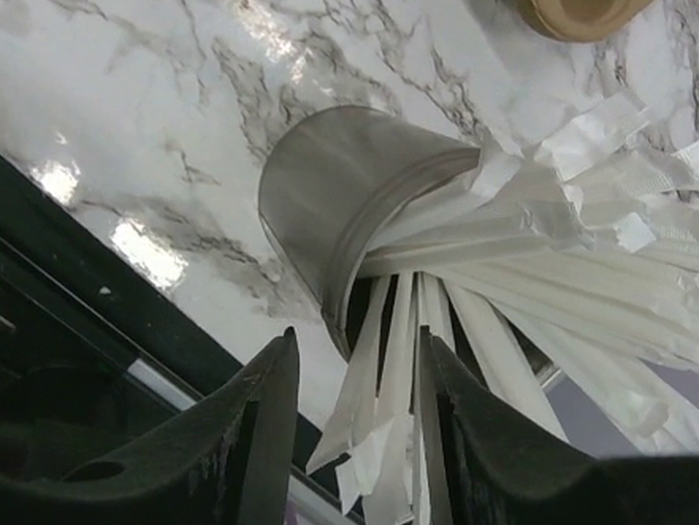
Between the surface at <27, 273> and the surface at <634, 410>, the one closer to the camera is the surface at <634, 410>.
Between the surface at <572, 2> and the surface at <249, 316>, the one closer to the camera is the surface at <572, 2>.
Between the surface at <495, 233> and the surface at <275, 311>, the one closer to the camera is the surface at <495, 233>.
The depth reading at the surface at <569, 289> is 231 millimeters.
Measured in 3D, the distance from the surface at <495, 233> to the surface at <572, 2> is 192 millimeters.
